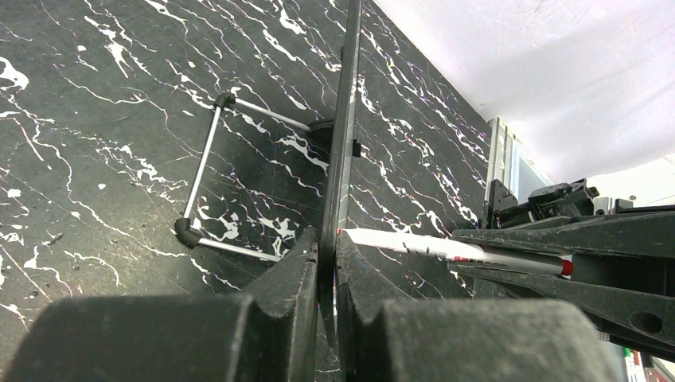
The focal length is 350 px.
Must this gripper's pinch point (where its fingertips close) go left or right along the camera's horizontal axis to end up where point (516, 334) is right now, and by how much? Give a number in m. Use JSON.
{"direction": "right", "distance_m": 0.019}

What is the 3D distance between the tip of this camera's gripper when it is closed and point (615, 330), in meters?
0.15

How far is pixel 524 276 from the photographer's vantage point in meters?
0.16

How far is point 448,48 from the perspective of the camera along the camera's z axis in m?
0.66

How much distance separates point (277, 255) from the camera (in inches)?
12.50

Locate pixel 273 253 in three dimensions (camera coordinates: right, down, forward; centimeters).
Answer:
(-5.3, 5.4, 31.6)

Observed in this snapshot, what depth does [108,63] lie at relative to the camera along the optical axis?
0.29 metres

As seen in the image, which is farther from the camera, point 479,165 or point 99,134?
point 479,165

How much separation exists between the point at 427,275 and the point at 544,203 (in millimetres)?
213

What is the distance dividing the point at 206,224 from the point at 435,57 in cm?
58.0

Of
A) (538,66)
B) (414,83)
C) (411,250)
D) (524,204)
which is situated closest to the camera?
(411,250)

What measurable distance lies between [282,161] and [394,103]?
248 millimetres

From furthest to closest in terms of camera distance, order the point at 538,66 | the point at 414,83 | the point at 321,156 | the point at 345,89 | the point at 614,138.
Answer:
the point at 614,138, the point at 538,66, the point at 414,83, the point at 321,156, the point at 345,89

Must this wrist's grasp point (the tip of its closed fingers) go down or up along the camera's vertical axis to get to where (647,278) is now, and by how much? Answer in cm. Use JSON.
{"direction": "down", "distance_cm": 2.1}

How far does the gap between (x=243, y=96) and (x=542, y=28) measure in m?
0.54

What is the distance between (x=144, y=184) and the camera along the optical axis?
273 millimetres

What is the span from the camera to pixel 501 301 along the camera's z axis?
0.110ft

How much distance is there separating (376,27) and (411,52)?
0.09m

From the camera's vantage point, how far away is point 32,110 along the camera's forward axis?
0.810 feet

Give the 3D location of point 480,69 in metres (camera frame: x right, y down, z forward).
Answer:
(0.293, -0.245, 0.671)

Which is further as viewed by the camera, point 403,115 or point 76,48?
point 403,115

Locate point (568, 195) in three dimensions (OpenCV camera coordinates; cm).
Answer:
(31.8, 0.1, 45.6)

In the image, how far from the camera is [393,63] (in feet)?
1.90

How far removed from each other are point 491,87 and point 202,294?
66.7cm

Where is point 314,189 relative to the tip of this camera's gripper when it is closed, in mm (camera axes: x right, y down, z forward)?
(-16, -23, 223)

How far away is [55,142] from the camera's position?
0.25 metres

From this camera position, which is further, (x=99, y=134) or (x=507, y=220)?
(x=507, y=220)
